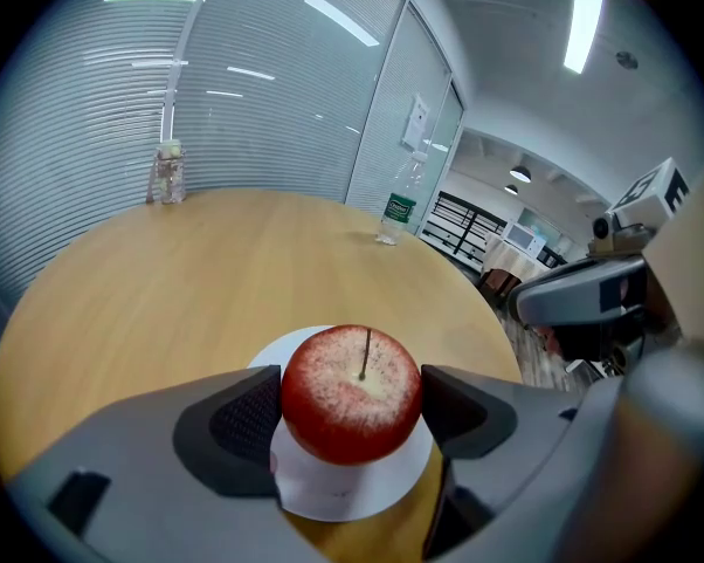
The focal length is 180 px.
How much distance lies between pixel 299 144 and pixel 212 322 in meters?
0.966

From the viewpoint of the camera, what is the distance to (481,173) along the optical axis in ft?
11.364

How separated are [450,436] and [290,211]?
0.520 m

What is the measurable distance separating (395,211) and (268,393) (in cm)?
41.0

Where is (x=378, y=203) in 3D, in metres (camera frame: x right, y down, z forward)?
(0.246, -0.740, 1.574)

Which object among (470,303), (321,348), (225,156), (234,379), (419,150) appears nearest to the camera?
(234,379)

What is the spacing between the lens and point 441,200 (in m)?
3.119

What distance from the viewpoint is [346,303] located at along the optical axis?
21.4 centimetres

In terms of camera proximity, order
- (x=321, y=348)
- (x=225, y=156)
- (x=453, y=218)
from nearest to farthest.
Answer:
(x=321, y=348) → (x=225, y=156) → (x=453, y=218)

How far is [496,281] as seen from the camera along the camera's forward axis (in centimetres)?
205.6

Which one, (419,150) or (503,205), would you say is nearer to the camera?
(419,150)

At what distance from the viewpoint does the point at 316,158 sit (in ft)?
2.857

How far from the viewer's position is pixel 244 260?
23.0 cm

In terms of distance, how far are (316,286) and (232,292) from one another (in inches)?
4.01

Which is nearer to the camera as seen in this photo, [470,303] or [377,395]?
[377,395]

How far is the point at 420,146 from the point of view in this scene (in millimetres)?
1560

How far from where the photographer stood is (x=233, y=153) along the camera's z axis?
0.562 meters

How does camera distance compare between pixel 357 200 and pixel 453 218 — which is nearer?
pixel 357 200

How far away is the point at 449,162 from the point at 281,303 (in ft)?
10.702

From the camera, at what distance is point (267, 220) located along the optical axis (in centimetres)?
36.4

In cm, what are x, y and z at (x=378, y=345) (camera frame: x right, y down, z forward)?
(1.2, 3.0, 7.8)

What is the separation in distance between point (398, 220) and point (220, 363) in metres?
0.411

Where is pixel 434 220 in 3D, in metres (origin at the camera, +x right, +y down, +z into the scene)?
(1.633, -1.216, 3.221)
